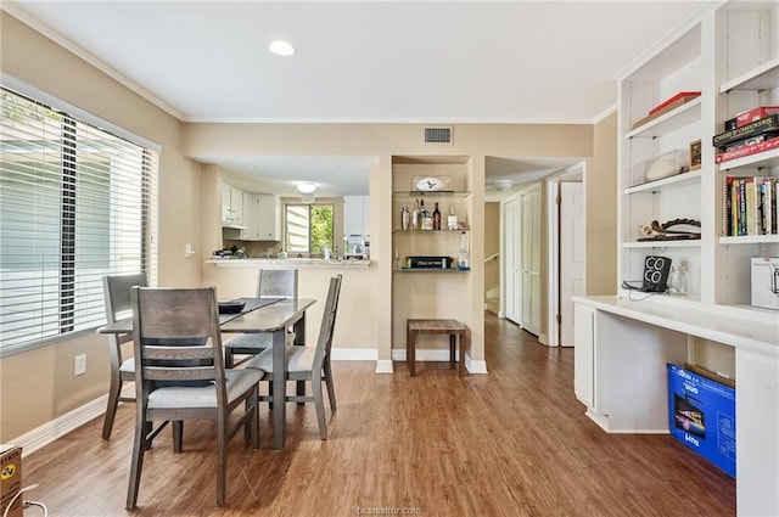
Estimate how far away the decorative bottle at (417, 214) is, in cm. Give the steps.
Edge pixels: (416, 198), (416, 229)
Physical span ≈ 33.1 cm
Apparent span = 229 - 198 = 31 px
Focal length ≈ 350 px
Depth = focal length * physical span / apparent span = 350 * 33.1 / 31 = 373.7 cm
